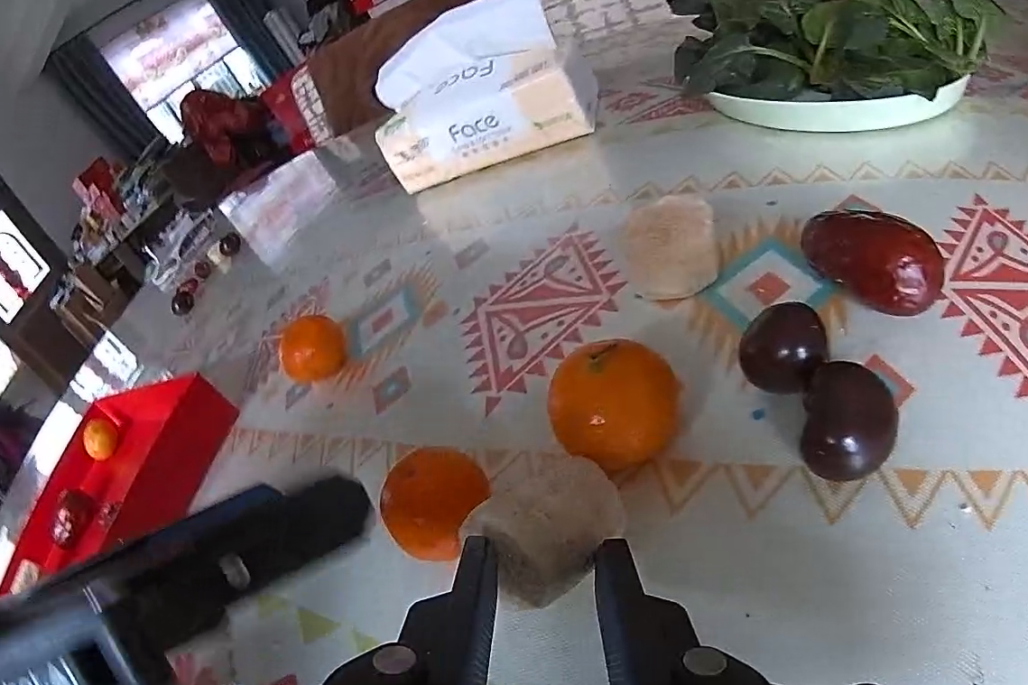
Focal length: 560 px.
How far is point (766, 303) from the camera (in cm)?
17.3
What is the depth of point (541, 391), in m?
0.192
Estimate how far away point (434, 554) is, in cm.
14.7
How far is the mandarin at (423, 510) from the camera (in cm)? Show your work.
Actual size ~ 3.2 cm
Endpoints: (402, 550), (457, 450)
Apparent size = sqrt((457 - 402)**2 + (550 - 450)**2) = 114 px
Distance = focal length * actual size / apparent size = 560 * 3.2 / 114 = 15.7 cm
